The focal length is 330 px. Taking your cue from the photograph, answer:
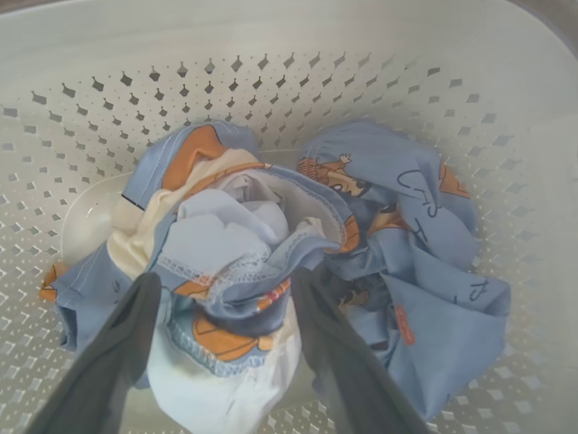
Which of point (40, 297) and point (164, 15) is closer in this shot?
point (164, 15)

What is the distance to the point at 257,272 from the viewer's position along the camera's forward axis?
0.128 metres

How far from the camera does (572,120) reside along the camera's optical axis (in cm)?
15.1

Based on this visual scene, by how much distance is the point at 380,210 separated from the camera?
17.6 centimetres

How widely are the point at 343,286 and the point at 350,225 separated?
0.038 meters

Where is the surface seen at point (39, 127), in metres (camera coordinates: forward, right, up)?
(0.126, -0.105, 0.038)

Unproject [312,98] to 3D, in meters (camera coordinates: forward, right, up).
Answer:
(0.178, 0.012, 0.062)

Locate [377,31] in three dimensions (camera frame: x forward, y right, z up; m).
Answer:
(0.143, 0.036, 0.076)

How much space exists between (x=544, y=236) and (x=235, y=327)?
0.498 ft

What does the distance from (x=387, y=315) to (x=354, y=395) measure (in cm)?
10.4

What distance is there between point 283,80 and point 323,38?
1.05 inches

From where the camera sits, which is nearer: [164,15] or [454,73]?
[164,15]

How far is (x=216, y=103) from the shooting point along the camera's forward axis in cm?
16.1

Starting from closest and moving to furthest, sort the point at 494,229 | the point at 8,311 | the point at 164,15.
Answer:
the point at 164,15, the point at 8,311, the point at 494,229

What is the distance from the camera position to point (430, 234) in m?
0.164

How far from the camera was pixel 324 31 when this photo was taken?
0.449 ft

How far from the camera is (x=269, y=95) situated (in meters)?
0.167

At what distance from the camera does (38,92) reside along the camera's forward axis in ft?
0.362

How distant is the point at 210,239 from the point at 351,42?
0.102 m

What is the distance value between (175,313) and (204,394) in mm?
43

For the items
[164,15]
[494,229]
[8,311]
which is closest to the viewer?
[164,15]

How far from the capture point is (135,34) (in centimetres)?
10.9

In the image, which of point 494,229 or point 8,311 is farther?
point 494,229
